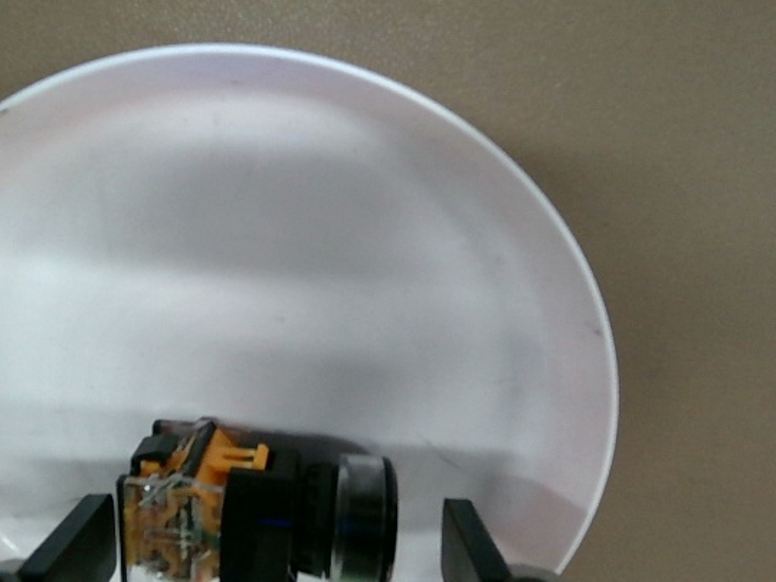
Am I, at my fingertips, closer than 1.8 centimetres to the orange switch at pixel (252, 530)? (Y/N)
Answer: N
